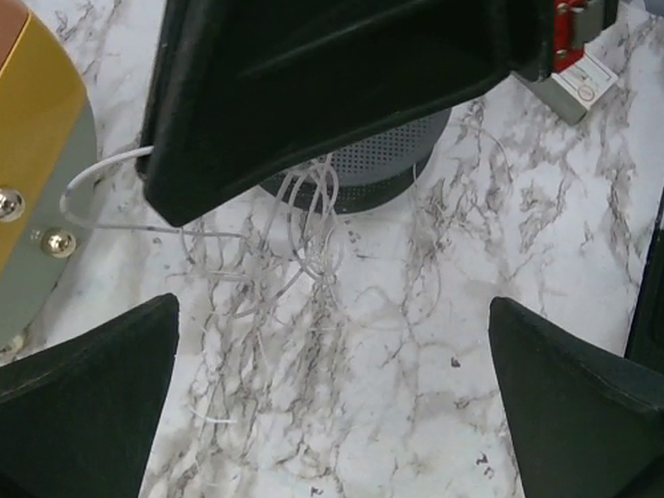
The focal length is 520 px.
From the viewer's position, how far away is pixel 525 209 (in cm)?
48.6

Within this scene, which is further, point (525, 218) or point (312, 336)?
point (525, 218)

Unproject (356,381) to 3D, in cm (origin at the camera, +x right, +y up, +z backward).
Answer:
(2.1, -11.0, -43.3)

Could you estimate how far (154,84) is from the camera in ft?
0.344

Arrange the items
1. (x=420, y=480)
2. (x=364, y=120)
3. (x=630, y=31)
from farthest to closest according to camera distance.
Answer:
(x=630, y=31), (x=420, y=480), (x=364, y=120)

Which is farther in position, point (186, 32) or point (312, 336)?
point (312, 336)

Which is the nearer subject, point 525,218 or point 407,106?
point 407,106

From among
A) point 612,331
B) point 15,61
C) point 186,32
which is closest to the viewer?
point 186,32

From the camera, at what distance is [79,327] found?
0.434m

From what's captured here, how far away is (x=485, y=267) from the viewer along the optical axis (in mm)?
467

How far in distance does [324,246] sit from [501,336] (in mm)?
334

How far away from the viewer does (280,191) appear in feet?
1.514

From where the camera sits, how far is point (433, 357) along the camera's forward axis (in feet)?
1.448

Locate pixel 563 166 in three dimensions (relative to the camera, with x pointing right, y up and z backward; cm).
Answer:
(22.9, 8.1, -50.1)

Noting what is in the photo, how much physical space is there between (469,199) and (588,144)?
0.474ft

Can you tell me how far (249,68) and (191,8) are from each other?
0.046ft

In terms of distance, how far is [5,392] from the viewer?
8.3cm

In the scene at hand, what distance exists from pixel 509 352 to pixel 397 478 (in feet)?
1.062

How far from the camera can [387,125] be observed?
0.369 ft

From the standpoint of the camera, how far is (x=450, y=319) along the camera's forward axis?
0.452 m

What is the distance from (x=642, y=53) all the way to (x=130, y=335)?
62.0 centimetres

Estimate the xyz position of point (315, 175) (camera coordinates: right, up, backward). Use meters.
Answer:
(-0.013, 0.059, -0.423)

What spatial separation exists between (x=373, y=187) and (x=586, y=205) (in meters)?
0.218
